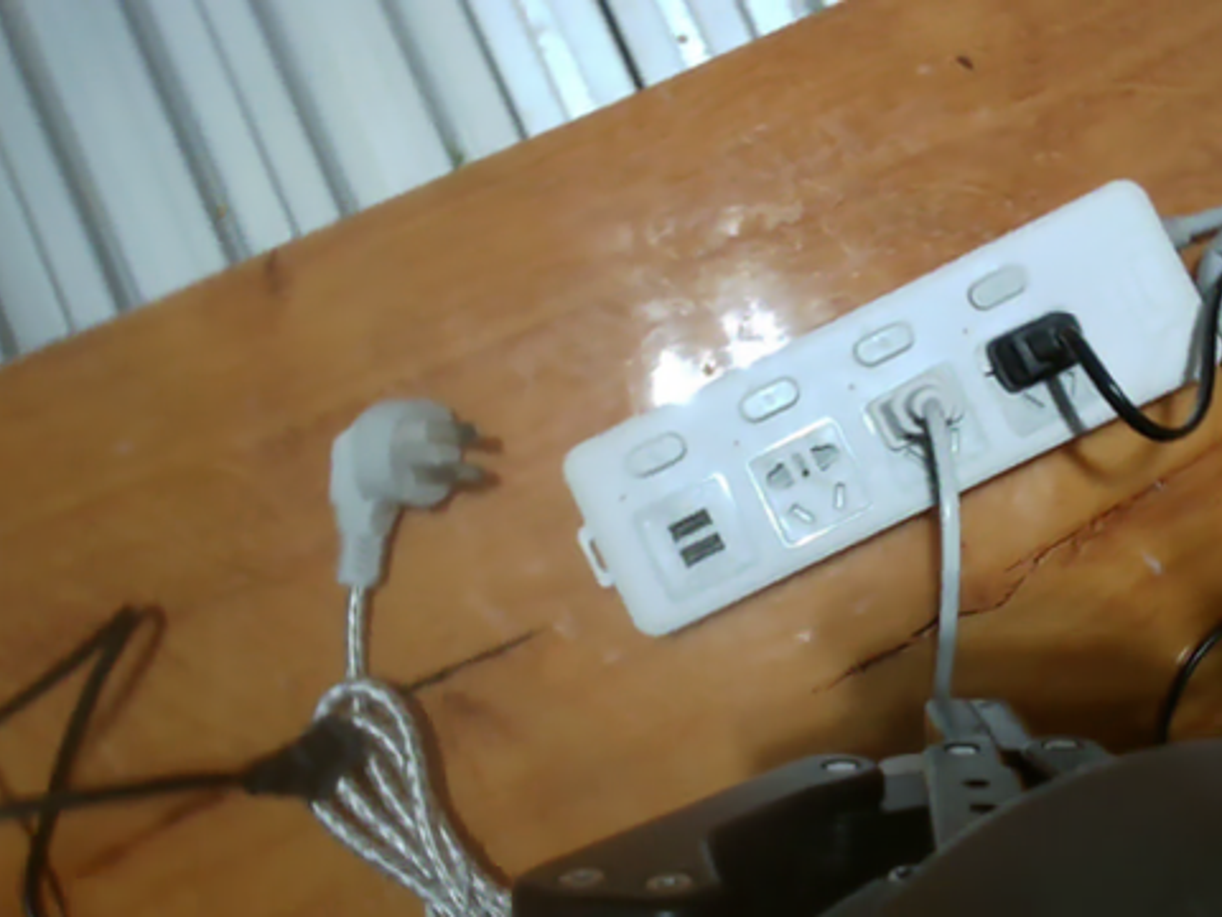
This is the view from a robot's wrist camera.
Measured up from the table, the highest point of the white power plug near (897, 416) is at three centimetres.
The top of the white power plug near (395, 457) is three centimetres above the table.
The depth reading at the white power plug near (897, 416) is thirty-seven centimetres.
